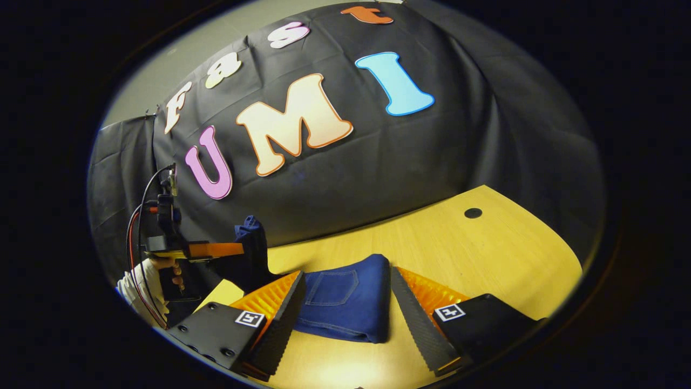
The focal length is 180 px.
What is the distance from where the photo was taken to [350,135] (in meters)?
0.503

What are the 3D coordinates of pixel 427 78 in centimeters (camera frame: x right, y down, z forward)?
(27.3, -46.1, 39.0)

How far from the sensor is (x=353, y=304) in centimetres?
26.7

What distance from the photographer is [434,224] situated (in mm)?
456

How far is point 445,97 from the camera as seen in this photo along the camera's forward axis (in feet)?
1.344

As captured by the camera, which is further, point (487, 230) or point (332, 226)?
point (332, 226)

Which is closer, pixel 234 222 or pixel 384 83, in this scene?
pixel 384 83

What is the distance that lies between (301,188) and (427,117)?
0.505 metres

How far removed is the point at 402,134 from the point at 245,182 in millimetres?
594

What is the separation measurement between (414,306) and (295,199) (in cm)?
57.0

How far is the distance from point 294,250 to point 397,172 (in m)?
0.516

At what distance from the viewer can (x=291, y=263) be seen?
0.555m

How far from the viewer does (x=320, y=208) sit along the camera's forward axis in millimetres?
608

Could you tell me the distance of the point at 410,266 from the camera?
1.150 ft

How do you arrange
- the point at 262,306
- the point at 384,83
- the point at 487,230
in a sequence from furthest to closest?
the point at 384,83
the point at 487,230
the point at 262,306

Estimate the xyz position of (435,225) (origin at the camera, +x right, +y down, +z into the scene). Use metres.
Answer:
(0.262, 0.088, 0.452)

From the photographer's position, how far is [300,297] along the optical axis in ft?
0.381
